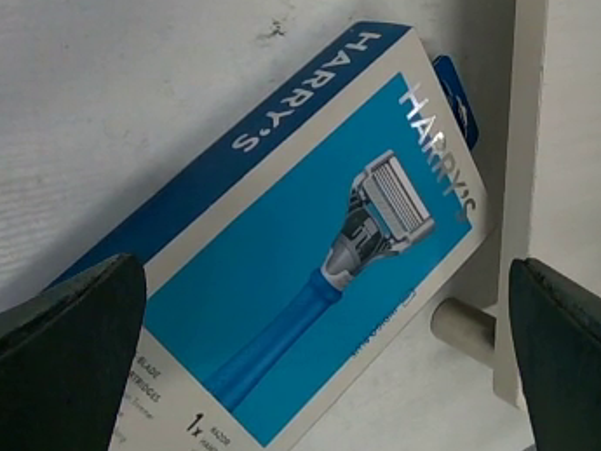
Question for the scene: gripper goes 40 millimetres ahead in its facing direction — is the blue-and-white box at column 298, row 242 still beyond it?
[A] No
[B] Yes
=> [B] Yes
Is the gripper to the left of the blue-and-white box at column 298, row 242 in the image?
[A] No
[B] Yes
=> [A] No
